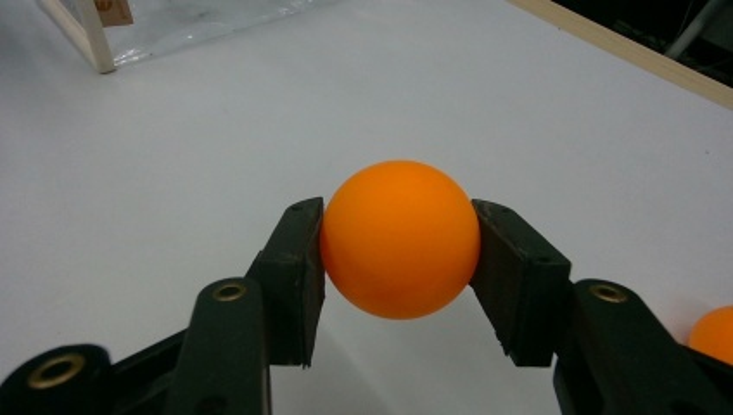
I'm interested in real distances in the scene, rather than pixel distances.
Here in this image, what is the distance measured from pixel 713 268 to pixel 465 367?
0.15 m

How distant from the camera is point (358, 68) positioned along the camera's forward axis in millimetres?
277

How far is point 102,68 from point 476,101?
25.1cm

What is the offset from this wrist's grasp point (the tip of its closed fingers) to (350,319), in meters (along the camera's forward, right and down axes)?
(0.052, -0.016, 0.043)

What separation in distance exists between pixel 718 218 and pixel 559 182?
0.09 meters

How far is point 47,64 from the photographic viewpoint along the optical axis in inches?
9.70

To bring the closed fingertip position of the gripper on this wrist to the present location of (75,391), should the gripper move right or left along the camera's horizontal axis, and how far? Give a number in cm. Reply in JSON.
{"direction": "left", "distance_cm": 4.8}

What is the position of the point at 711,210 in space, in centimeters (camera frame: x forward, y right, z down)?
(22.5, 20.9, 0.2)

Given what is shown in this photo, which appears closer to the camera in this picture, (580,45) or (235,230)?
(235,230)

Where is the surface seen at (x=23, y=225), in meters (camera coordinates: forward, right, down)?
(0.176, -0.162, 0.009)

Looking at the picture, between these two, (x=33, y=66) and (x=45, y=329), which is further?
(x=33, y=66)

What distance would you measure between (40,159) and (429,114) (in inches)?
8.91

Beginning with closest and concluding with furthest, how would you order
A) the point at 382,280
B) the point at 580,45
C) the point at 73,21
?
1. the point at 382,280
2. the point at 73,21
3. the point at 580,45

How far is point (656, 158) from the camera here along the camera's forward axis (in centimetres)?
24.9

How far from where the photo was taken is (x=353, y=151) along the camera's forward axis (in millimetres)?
225

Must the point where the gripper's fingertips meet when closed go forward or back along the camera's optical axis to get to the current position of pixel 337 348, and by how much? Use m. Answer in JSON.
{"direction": "forward", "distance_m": 0.044}

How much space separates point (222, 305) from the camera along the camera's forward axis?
6.1 centimetres

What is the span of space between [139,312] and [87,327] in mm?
19

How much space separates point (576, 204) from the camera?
8.55 inches

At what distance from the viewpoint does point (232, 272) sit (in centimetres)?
17.2

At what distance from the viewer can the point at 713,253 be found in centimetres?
20.6

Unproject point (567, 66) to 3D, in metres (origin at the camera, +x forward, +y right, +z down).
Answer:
(0.308, 0.166, -0.115)

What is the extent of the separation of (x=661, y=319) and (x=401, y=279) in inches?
6.91

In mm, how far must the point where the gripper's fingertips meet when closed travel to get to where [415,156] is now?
124

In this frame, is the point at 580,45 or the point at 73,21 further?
the point at 580,45

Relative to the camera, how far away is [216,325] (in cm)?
5.6

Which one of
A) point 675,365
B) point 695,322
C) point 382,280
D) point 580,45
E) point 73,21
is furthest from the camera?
point 580,45
